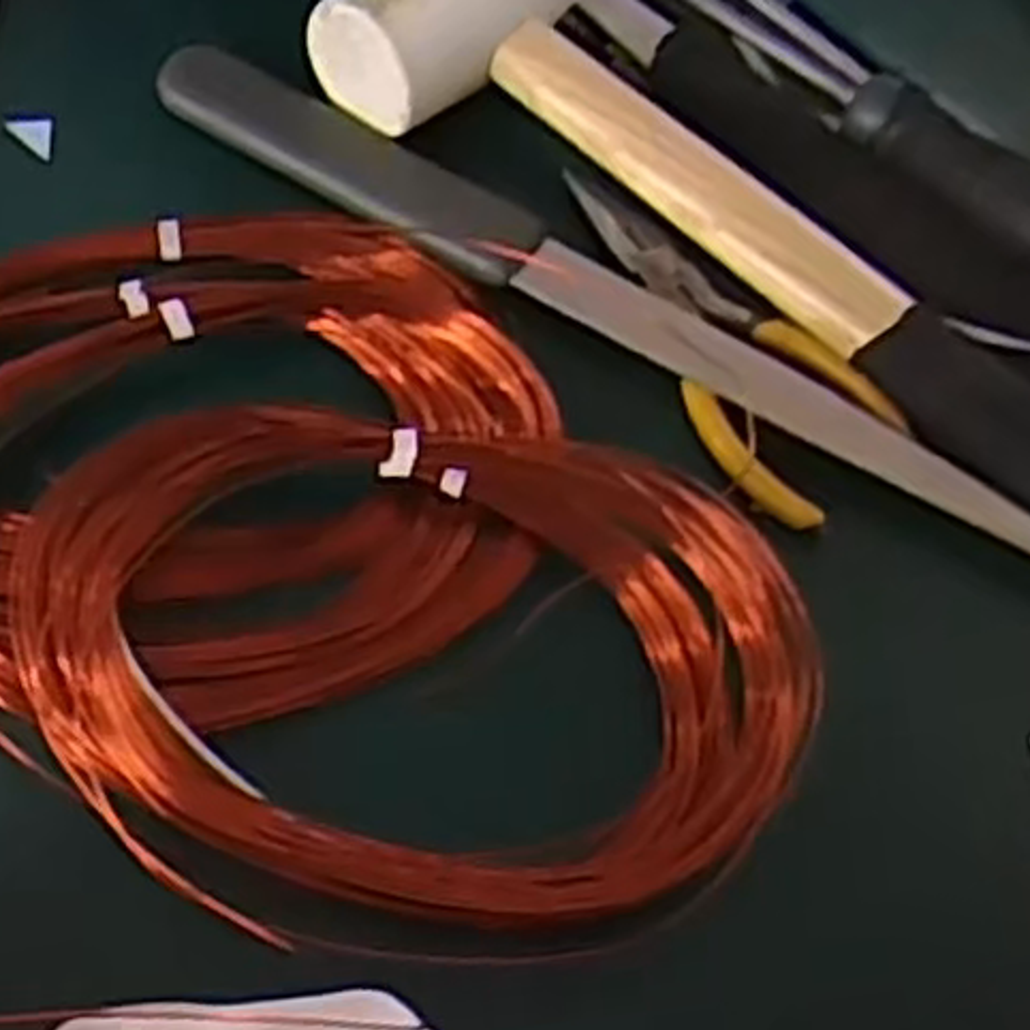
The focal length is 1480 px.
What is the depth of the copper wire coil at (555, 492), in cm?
33.3
